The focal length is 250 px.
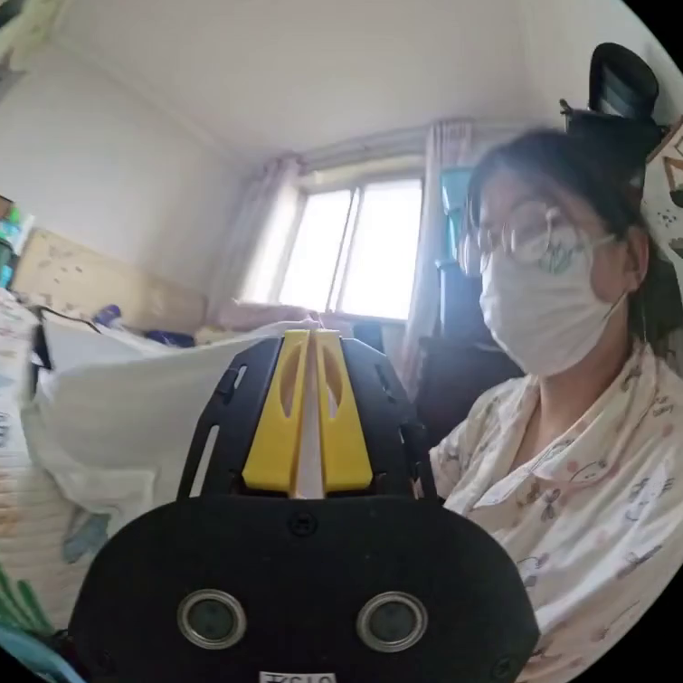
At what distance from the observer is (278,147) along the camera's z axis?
114.62 inches

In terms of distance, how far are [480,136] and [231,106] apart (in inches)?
116.97

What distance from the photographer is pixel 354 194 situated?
3.040 m

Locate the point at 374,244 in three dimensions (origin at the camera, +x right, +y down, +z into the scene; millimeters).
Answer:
(406, -1119, 2826)

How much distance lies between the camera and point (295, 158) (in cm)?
305.3

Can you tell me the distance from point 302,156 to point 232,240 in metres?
1.617

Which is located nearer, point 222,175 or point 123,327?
point 123,327

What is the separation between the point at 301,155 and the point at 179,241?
7.004 ft

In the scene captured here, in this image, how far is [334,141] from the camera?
274.7 centimetres

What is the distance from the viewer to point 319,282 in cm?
308.5

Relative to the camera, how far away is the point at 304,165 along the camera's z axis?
3138mm

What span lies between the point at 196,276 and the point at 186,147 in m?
1.905

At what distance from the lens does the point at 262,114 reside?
7.470ft

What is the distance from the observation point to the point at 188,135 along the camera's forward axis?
240.1cm

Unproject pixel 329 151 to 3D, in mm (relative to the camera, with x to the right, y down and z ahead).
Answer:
(-99, -2590, 2889)

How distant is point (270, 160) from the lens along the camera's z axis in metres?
3.192

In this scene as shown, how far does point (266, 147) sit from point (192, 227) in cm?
160.1

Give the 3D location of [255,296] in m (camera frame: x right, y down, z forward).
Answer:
(-1.017, -0.535, 2.867)

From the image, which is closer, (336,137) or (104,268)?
(104,268)

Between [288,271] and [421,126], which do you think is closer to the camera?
[421,126]

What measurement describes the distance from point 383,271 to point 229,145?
9.762ft
